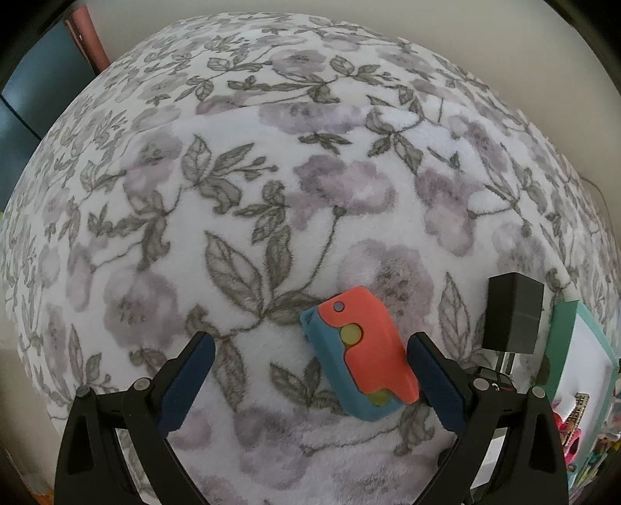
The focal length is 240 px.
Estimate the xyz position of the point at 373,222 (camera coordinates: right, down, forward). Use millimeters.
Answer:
(41, -28, 145)

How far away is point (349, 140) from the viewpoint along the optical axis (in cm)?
15.9

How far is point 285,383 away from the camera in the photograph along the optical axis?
0.401 feet

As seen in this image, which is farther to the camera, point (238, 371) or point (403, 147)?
point (403, 147)

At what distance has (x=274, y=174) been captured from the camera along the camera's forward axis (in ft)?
0.497

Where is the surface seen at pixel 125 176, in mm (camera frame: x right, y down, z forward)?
(-162, -79, 153)

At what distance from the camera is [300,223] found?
0.472 ft

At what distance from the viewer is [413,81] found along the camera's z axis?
0.185m

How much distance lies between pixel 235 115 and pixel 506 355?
10.09 inches

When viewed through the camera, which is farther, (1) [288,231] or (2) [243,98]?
(2) [243,98]

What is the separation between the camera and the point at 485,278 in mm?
138

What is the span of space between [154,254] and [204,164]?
7.4 centimetres

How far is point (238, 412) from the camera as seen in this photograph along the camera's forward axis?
0.117 meters

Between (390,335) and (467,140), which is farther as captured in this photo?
(467,140)

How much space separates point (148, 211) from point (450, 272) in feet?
0.715

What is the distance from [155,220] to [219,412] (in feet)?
0.445

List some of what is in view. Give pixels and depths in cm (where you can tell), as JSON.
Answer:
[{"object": "orange-and-blue toy", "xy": [361, 354], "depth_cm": 10.8}, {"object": "black charger", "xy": [512, 317]}, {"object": "floral blanket", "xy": [272, 194], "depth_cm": 14.8}]

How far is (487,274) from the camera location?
0.138 metres
